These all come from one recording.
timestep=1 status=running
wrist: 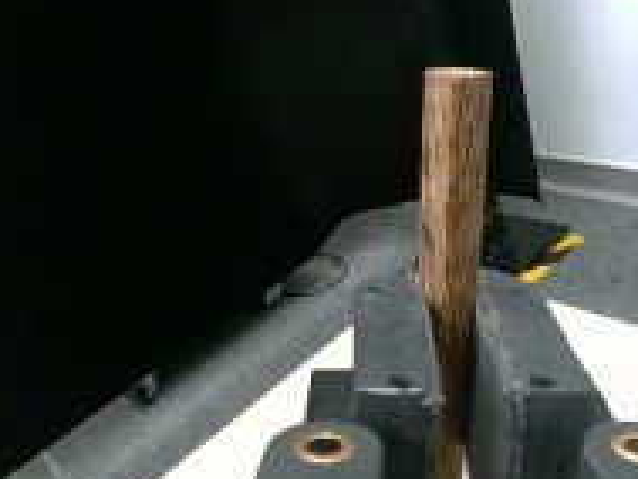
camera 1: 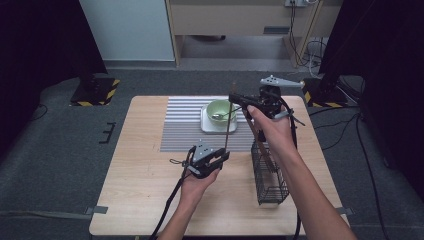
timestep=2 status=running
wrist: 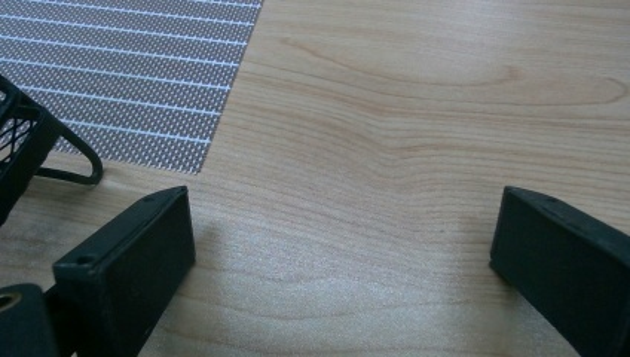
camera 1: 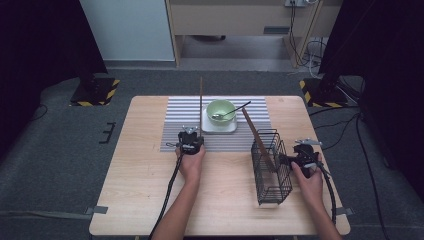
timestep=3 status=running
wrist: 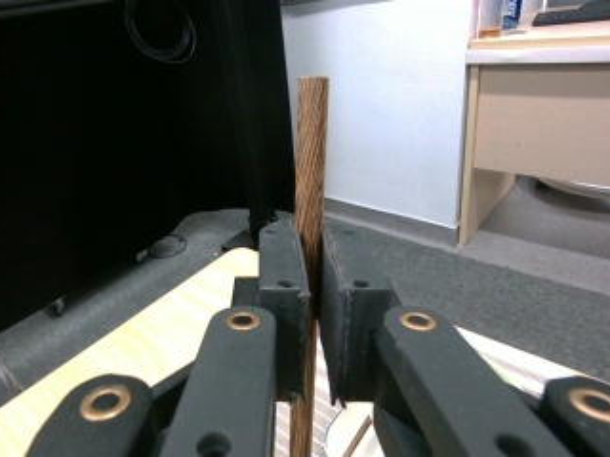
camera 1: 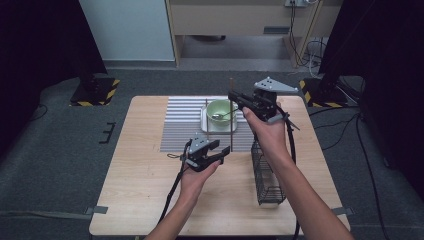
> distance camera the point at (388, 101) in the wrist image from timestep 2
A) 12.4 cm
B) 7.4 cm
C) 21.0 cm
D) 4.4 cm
A
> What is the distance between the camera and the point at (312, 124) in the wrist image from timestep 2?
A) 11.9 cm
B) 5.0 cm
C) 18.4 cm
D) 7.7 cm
A
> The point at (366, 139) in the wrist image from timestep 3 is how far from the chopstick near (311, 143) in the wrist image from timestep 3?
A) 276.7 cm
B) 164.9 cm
B
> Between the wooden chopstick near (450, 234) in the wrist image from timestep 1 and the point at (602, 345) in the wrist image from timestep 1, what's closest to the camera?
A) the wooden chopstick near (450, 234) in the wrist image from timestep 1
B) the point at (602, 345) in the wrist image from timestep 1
A
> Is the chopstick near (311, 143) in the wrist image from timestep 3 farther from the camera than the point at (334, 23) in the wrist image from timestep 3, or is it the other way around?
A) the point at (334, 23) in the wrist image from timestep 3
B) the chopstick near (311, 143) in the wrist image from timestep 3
A
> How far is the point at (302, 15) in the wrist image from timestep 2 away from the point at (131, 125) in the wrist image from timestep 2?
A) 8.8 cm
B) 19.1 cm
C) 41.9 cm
A
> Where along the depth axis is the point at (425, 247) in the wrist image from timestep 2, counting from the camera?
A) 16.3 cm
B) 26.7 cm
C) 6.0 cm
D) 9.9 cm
D
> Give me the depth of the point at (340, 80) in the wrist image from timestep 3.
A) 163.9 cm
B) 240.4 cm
A
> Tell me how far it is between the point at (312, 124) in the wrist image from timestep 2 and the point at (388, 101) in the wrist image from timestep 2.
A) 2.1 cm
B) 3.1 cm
B
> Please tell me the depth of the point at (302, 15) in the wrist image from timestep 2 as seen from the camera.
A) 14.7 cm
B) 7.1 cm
A
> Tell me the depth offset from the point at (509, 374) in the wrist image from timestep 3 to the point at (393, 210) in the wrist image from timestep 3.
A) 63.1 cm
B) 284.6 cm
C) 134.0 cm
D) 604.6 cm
C
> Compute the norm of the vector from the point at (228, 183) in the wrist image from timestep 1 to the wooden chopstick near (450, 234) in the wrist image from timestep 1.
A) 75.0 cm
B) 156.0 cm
B
